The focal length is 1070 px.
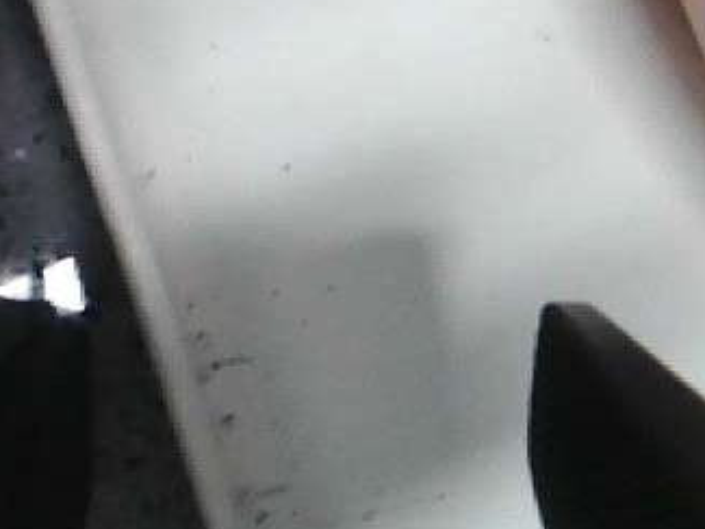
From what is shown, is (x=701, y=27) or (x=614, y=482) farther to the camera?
(x=701, y=27)

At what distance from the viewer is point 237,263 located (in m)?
0.134

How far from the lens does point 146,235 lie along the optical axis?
127 mm

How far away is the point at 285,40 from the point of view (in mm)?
133

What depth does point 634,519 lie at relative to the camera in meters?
0.094

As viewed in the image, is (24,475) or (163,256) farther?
(163,256)

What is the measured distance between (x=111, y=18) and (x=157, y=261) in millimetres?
30

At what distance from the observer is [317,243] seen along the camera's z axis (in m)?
0.139

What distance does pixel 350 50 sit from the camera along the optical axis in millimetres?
137

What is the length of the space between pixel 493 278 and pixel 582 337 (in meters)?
0.042

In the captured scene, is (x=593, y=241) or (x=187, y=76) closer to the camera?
(x=187, y=76)

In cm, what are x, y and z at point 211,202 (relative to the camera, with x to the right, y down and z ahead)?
(-1.7, -0.8, 13.1)

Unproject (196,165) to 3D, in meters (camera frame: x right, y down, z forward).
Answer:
(-0.019, -0.012, 0.130)

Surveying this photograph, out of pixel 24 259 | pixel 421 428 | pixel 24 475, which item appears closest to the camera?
pixel 24 475

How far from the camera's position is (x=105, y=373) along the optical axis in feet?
0.424

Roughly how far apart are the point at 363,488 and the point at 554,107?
5.9 cm

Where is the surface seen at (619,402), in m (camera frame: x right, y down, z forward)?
(0.023, 0.012, 0.098)

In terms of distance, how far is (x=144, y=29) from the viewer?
0.124m

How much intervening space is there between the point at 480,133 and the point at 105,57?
2.10 inches

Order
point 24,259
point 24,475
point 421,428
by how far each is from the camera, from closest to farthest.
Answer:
point 24,475
point 24,259
point 421,428

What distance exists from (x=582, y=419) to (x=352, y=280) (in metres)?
0.045

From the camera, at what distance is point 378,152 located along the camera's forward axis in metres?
0.141

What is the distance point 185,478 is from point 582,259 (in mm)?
64
